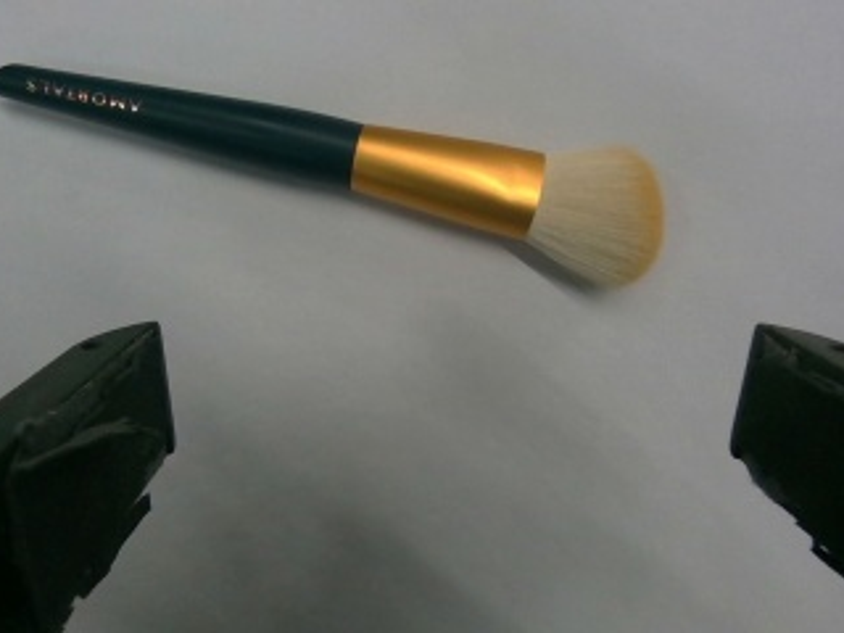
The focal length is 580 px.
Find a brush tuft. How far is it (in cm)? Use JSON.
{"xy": [594, 230], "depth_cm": 13.9}
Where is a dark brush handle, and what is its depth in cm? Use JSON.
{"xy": [296, 141], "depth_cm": 14.2}
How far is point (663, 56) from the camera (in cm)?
16.0
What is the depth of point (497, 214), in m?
0.142
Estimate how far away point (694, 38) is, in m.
0.161
